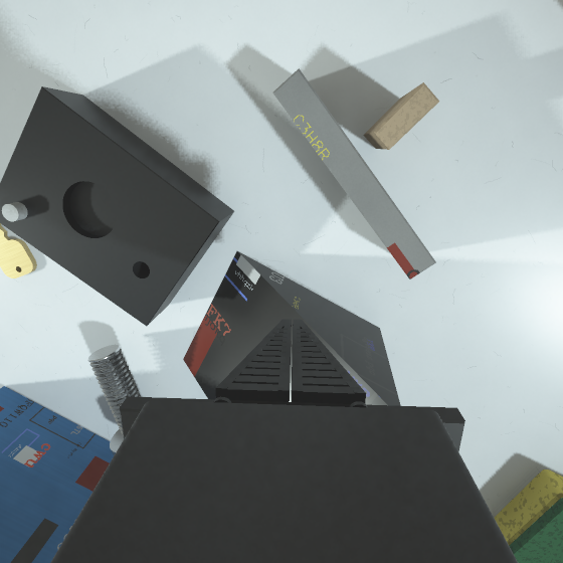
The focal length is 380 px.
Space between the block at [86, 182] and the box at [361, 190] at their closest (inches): 2in
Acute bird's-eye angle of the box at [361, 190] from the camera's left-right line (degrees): 51 degrees
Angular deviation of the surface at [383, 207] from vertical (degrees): 90 degrees
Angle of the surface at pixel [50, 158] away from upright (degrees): 90 degrees
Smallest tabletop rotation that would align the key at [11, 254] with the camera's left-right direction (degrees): 69 degrees
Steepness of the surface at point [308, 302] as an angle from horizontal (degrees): 90 degrees
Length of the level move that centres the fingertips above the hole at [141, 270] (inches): 3in
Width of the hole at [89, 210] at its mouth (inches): 1in
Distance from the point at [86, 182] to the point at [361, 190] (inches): 5in
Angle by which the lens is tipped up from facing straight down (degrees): 21 degrees
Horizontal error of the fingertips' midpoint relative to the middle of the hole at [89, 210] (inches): 5in
